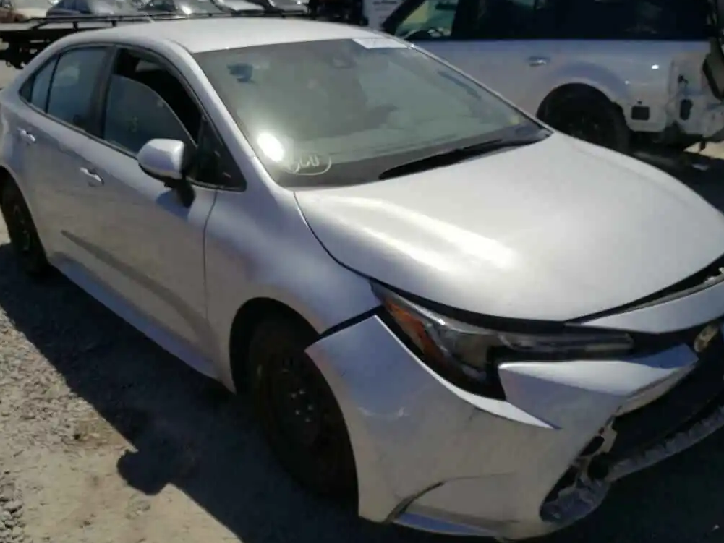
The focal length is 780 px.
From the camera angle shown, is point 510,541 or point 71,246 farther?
point 71,246

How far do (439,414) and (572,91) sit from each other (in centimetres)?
532

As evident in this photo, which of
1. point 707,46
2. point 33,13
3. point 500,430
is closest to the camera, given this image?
point 500,430

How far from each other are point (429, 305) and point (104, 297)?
2220mm

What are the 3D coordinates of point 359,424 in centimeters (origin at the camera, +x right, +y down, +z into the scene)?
(-1, 47, 237)

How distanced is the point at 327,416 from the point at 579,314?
2.92 feet

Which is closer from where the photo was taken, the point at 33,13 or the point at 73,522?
the point at 73,522

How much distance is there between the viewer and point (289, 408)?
2785 mm

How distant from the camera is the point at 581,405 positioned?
7.13ft

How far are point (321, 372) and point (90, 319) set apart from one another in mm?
2419

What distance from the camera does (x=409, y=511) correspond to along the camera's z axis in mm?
2393

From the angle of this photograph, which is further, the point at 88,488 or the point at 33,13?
the point at 33,13

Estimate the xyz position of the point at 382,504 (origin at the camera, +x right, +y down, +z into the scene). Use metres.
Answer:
(0.06, 0.72, 2.40)

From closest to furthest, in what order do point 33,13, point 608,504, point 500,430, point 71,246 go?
point 500,430 → point 608,504 → point 71,246 → point 33,13

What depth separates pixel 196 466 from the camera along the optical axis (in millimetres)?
3133

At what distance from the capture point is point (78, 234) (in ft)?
13.2

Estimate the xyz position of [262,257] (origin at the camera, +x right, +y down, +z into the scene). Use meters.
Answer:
(-0.34, -0.05, 2.71)

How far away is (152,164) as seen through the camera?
9.94 ft

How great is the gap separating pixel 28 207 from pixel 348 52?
2.18 metres

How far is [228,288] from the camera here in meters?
2.88

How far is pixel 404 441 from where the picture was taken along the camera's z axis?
229cm

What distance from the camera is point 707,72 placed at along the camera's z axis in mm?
6077

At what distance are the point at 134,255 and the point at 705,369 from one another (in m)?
2.39
